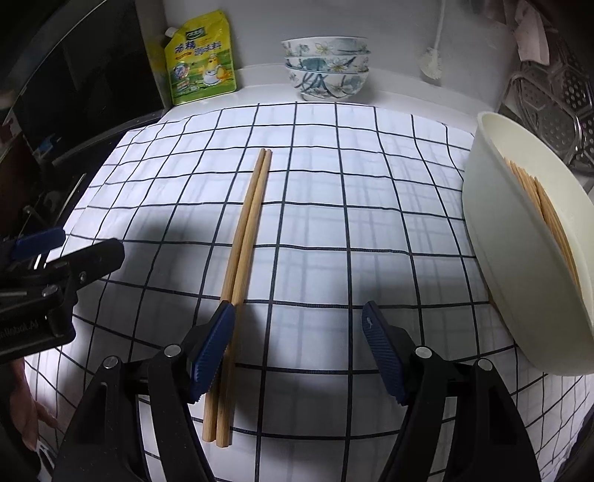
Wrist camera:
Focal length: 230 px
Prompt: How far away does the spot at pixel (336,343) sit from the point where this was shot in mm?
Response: Approximately 119 millimeters.

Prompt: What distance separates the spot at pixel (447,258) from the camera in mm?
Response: Approximately 144 millimeters.

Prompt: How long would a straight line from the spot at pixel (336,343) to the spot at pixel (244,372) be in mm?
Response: Approximately 53 millimeters.

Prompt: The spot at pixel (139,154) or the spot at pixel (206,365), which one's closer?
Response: The spot at pixel (206,365).

